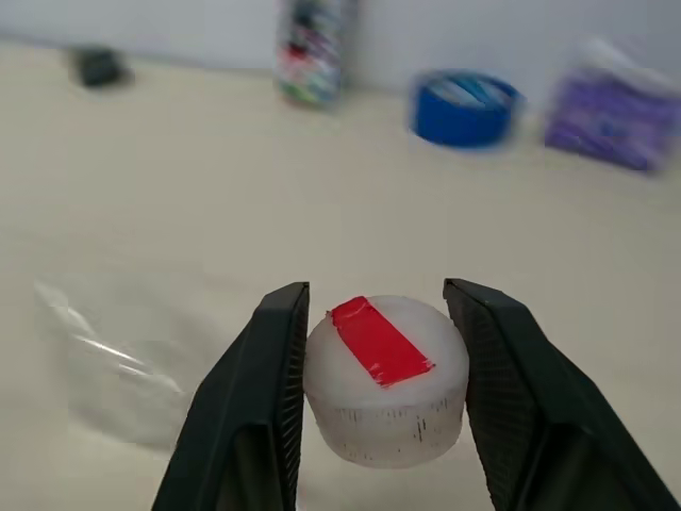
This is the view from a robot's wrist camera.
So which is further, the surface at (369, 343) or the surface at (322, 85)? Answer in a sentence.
Given the surface at (369, 343) and the surface at (322, 85), the farther one from the lens is the surface at (322, 85).
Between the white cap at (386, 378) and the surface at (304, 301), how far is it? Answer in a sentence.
The segment joining the surface at (304, 301) and the white cap at (386, 378) has a length of 2.7 cm.
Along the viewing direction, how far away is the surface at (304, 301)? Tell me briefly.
The depth at the surface at (304, 301) is 9.3 cm.
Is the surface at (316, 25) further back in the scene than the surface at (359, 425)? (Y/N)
Y.
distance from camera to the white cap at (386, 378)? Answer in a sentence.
Along the camera's viewing axis, the white cap at (386, 378) is 7.5 cm out.
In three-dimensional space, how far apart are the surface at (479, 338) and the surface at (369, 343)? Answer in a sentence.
From the surface at (479, 338) to the surface at (369, 343) it is 2.1 cm.
